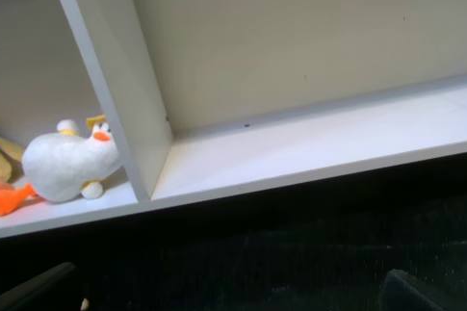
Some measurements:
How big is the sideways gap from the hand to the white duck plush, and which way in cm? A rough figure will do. For the fingers to line up with the white duck plush, the hand should shift 18 centimetres left.
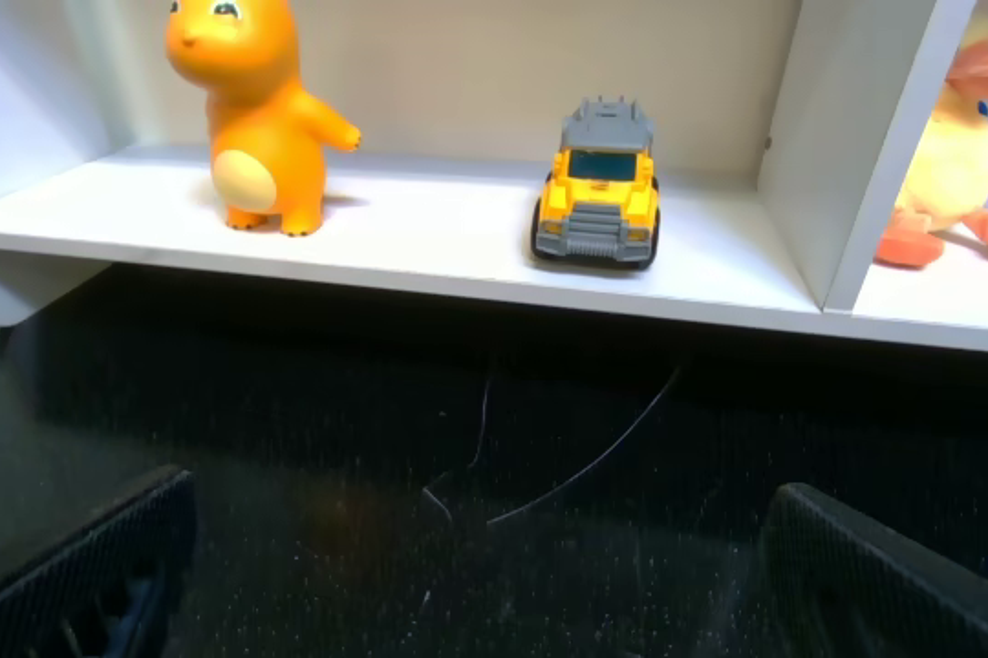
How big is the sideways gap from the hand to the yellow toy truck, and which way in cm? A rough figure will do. For the fingers to line up with the yellow toy truck, the hand should shift 6 centimetres right.
